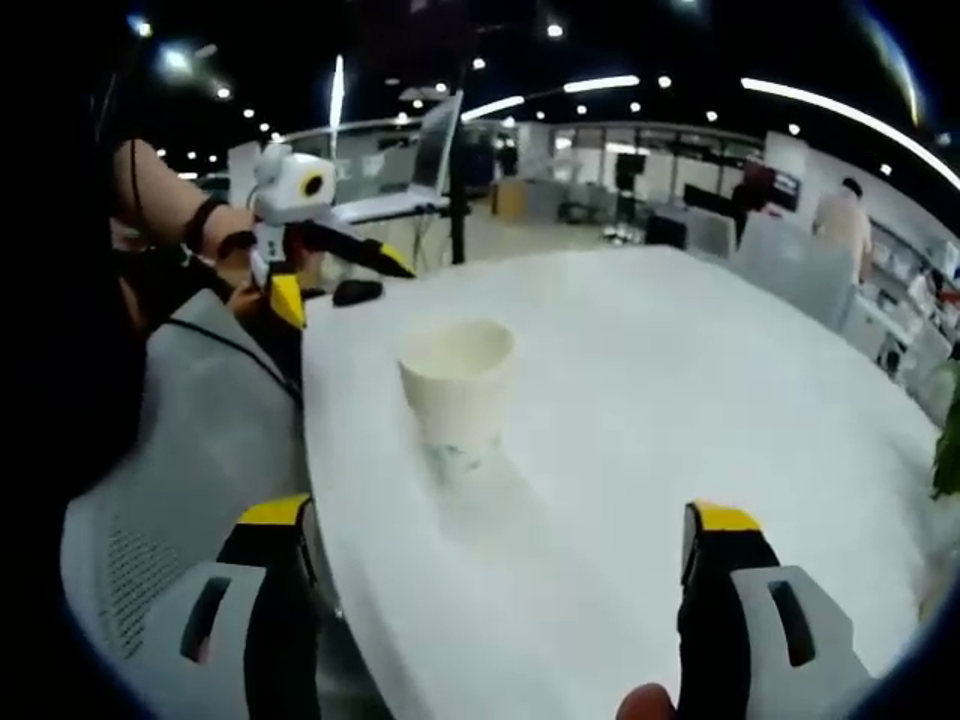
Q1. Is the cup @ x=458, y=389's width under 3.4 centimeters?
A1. no

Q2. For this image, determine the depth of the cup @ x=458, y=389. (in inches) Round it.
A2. 7

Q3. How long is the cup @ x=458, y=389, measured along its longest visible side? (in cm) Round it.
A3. 9

